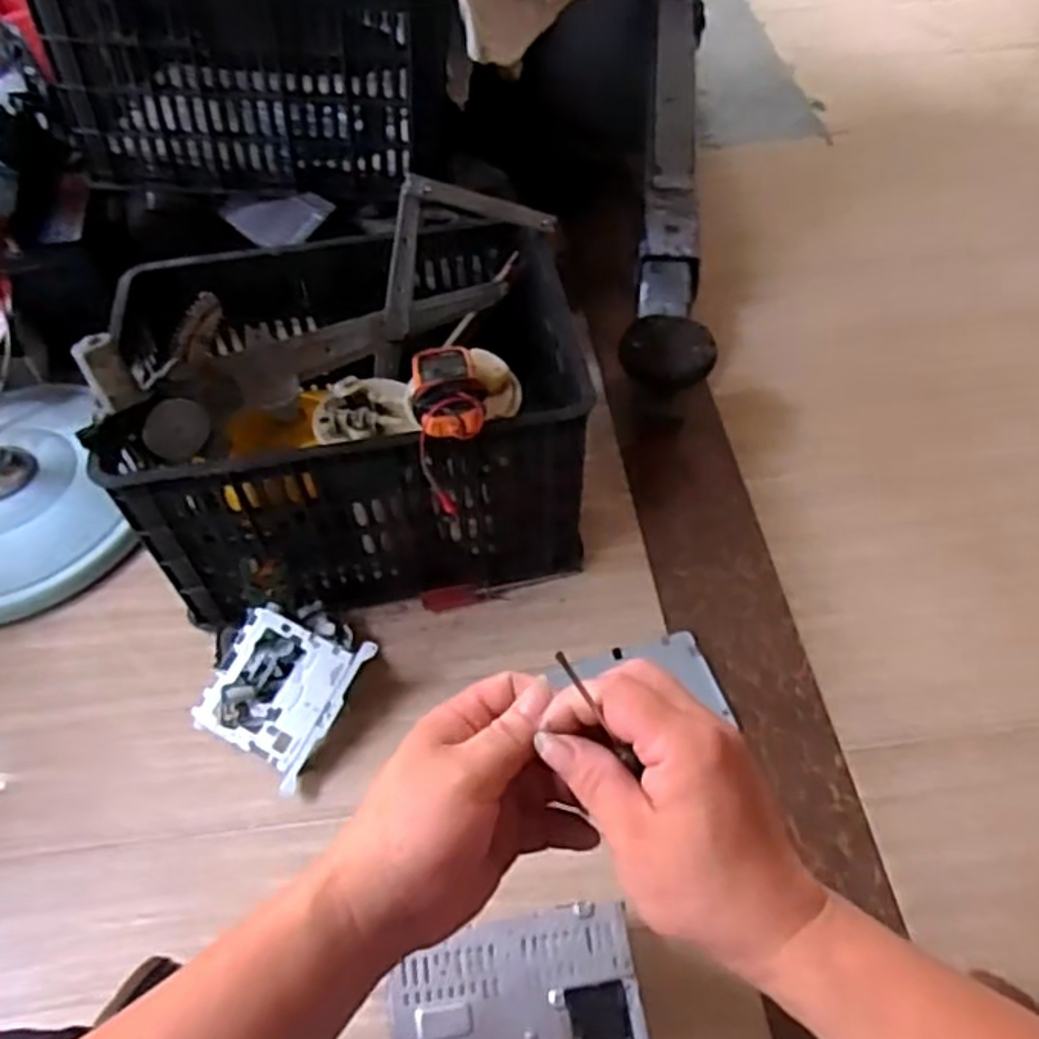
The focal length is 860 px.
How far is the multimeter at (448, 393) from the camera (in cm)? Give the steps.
Edges: (448, 346), (448, 439)
Real span parallel to the image plane ≈ 9.3 cm
Span in pixels = 439 - 346 = 93 px
Distance from the camera = focal length × real span / span in pixels = 860 × 9.3 / 93 = 86.0 cm
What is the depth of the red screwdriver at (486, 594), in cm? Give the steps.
Edges: (420, 602), (574, 574)
Real span parallel to the image plane ≈ 19.2 cm
Span in pixels = √((574 - 420)² + (602 - 574)²) = 157 px
Distance from the camera = focal length × real span / span in pixels = 860 × 19.2 / 157 = 105.2 cm
